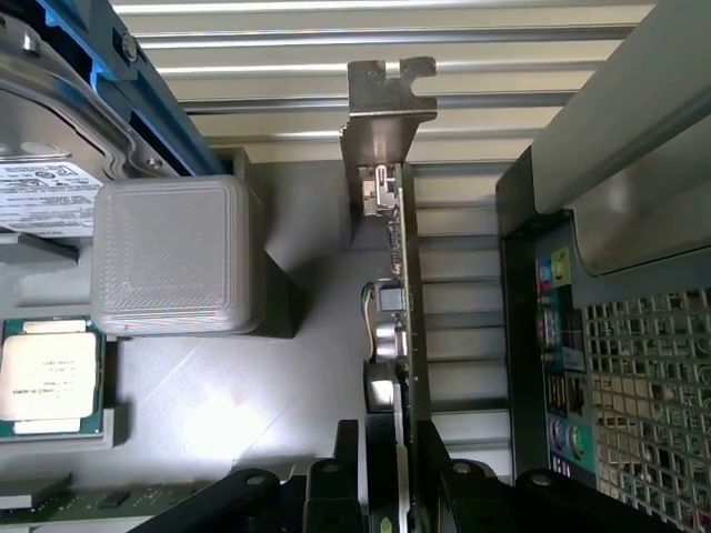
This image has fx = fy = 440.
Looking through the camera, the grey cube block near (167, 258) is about 7.5 cm away.
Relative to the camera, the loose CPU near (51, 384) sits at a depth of 19.3 cm.
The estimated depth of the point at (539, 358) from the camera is 19.8 cm.
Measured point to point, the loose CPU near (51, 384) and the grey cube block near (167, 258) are 16.5 cm apart.
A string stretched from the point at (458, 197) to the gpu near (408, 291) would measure 10.7 cm.
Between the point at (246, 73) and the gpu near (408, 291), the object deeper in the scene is the point at (246, 73).
